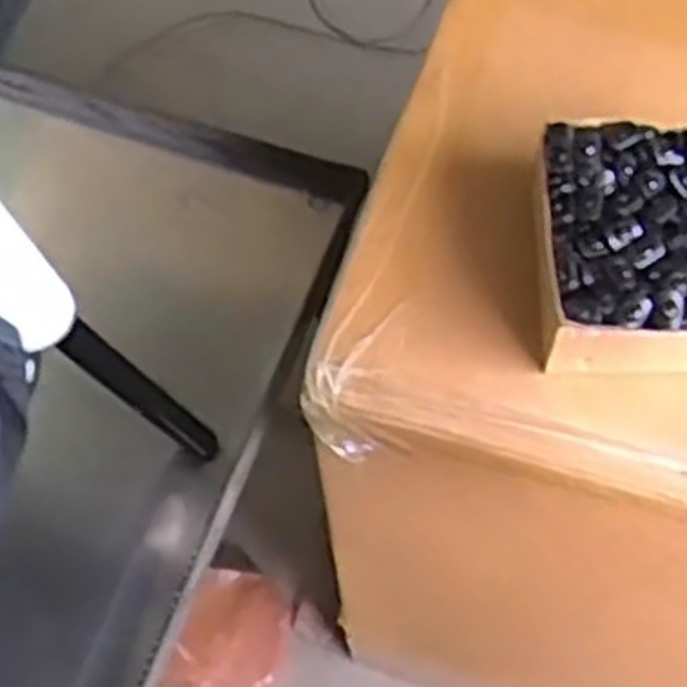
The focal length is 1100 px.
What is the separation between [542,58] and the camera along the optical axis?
0.654m

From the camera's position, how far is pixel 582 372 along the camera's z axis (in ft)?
1.817

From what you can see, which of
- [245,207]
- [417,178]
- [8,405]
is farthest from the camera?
[245,207]

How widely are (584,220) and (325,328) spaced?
146mm

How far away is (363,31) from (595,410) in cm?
129.0

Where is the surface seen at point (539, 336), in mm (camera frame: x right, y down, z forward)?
(104, -4, 575)

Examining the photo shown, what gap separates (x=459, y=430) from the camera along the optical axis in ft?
1.801

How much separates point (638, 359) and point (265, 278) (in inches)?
11.84

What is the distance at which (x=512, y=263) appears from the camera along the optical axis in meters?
0.604

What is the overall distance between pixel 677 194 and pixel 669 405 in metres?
0.109

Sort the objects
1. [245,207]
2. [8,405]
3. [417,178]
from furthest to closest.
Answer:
1. [245,207]
2. [417,178]
3. [8,405]

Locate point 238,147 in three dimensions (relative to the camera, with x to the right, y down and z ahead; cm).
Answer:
(-7.1, -13.5, 77.7)

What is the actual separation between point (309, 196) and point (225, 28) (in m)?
1.099

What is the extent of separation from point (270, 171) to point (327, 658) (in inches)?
30.08

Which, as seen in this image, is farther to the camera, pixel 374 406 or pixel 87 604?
pixel 87 604

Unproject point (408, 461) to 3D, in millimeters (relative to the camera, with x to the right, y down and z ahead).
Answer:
(35, 64, 586)

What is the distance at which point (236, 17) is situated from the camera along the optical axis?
69.94 inches

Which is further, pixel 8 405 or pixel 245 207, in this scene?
pixel 245 207

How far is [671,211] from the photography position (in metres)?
0.550

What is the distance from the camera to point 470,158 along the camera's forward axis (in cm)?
63.3

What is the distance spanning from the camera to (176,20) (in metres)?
1.779

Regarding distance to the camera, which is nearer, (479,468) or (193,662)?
(479,468)

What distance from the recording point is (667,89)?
64.1 centimetres
